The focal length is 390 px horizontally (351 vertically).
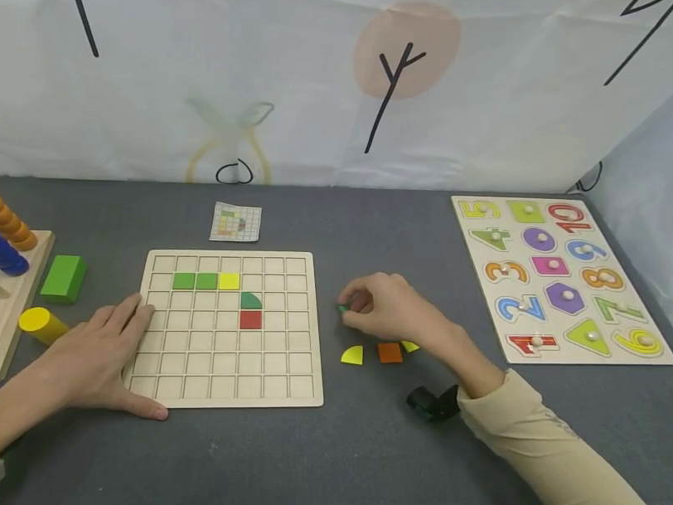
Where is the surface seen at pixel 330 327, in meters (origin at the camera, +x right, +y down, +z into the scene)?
(-0.008, 0.103, 0.481)

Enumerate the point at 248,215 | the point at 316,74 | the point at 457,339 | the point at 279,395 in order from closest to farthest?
the point at 457,339
the point at 279,395
the point at 316,74
the point at 248,215

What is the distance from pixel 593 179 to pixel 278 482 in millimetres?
714

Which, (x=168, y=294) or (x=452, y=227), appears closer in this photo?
(x=168, y=294)

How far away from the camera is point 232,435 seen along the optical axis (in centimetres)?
39.2

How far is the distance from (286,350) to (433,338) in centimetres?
17.3

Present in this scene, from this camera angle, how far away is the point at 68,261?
44.1 cm

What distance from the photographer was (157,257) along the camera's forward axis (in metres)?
0.494

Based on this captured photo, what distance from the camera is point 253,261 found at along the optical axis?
0.516 metres

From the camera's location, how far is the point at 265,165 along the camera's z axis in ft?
1.923

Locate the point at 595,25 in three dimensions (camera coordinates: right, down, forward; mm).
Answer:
(273, -269, 464)

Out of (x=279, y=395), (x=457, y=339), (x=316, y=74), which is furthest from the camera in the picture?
(x=316, y=74)

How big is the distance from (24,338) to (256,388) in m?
0.274

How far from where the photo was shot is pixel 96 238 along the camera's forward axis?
49.9cm

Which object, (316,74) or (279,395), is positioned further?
(316,74)

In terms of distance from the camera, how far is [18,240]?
17.14 inches

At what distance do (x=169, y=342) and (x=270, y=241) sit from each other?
20.4 cm

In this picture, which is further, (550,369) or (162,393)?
(550,369)

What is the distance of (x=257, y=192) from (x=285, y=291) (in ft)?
0.656

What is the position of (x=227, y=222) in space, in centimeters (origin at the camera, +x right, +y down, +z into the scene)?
(-16.0, -4.9, 55.1)

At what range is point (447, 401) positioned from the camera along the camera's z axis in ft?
1.305

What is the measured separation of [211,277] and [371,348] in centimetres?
22.5

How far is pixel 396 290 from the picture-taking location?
41.1 centimetres
